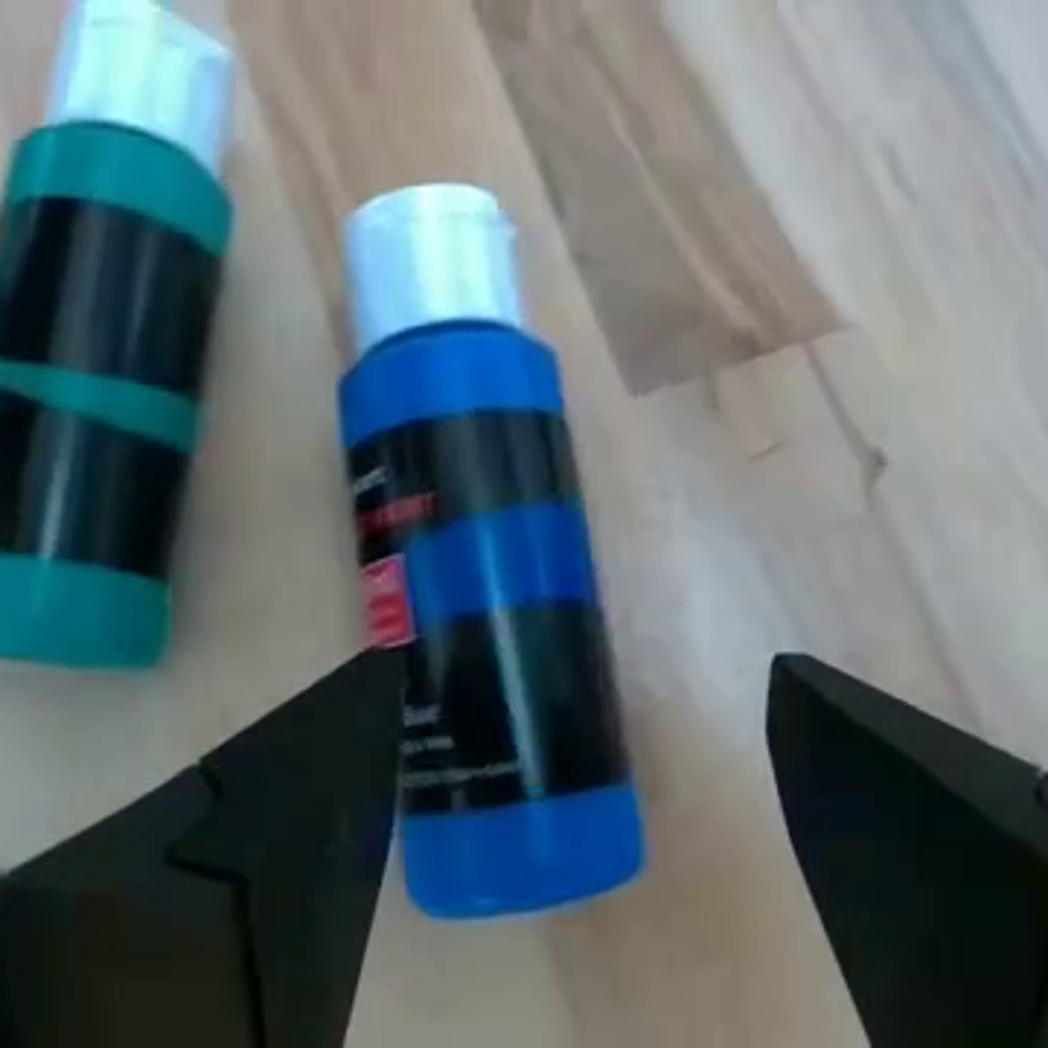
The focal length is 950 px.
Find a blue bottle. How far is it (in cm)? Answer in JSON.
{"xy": [484, 656], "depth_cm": 11.9}
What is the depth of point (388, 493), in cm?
12.6
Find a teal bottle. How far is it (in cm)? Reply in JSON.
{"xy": [80, 409], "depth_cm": 12.6}
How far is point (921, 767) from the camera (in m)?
0.075
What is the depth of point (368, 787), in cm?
8.9
